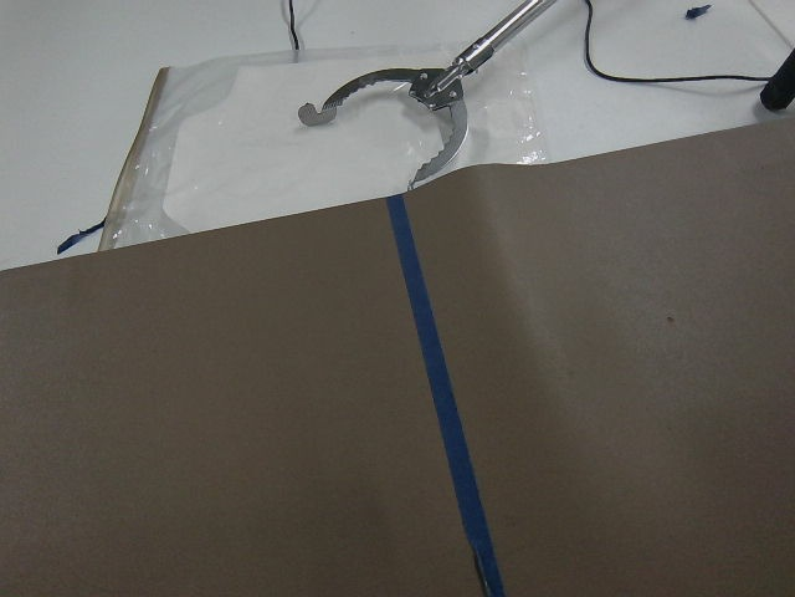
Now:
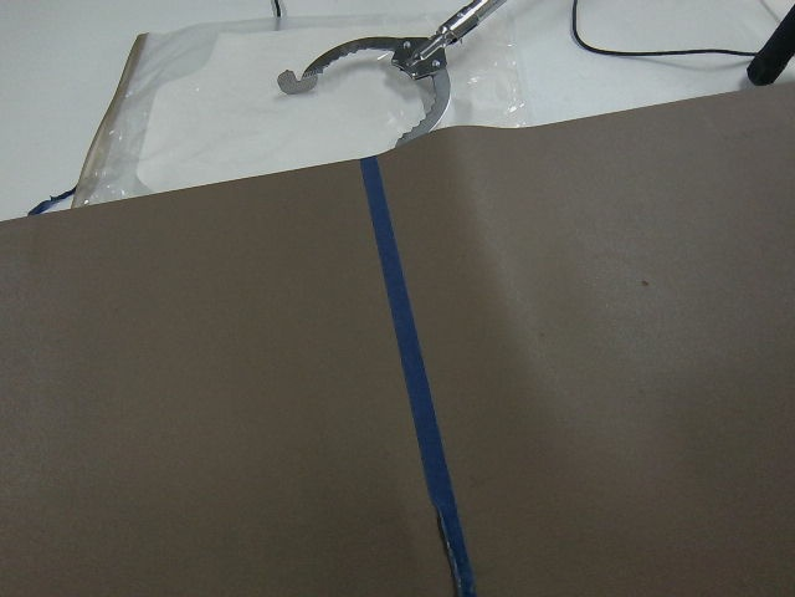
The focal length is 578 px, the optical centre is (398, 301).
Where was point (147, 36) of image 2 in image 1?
[169, 70]
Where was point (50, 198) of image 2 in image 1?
[79, 232]
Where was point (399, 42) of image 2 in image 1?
[416, 74]
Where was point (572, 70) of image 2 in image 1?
[586, 97]
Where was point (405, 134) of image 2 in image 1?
[424, 165]
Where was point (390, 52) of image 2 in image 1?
[407, 83]
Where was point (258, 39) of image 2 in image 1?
[278, 71]
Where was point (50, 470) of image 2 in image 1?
[95, 511]
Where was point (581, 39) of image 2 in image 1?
[595, 66]
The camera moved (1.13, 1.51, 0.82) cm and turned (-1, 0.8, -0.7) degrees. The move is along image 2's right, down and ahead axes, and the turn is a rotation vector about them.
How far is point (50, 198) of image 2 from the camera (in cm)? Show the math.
Match in image 1: (79, 232)
Lens distortion: small
With the camera's turn undone = (79, 232) rotated by (1, -0.8, 0.7) degrees = (69, 217)
Parallax in x = 69 - 50 = 19 px
Pixels from centre = 69 - 398 = -329 px
Depth = (focal length * move right - pixels from centre * move ahead) / parallax = (578 * 1.13 - (-329) * 0.82) / 19 = (653.14 - (-269.78)) / 19 = 922.92 / 19 = 48.6 cm
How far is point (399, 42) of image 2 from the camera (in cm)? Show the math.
Match in image 1: (416, 74)
Lens distortion: small
With the camera's turn undone = (416, 74) rotated by (1, -0.8, 0.7) degrees = (411, 63)
Parallax in y = 63 - 42 = 21 px
Pixels from centre = 63 - 301 = -238 px
Depth = (focal length * move down - pixels from centre * move ahead) / parallax = (578 * 1.51 - (-238) * 0.82) / 21 = (872.78 - (-195.16)) / 21 = 1067.94 / 21 = 50.9 cm
